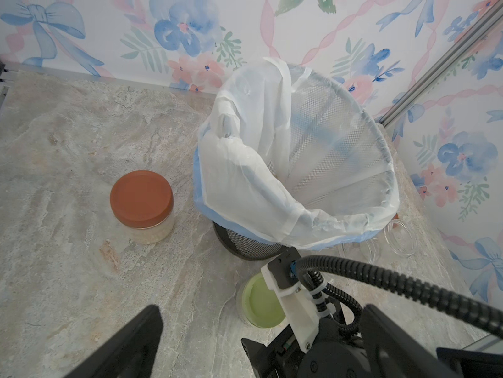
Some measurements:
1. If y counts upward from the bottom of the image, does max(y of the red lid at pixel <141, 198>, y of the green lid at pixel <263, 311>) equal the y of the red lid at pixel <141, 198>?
yes
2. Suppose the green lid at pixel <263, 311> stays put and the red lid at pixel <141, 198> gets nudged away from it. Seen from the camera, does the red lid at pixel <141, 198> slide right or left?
left
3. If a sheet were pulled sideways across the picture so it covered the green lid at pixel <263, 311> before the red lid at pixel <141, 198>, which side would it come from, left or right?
right
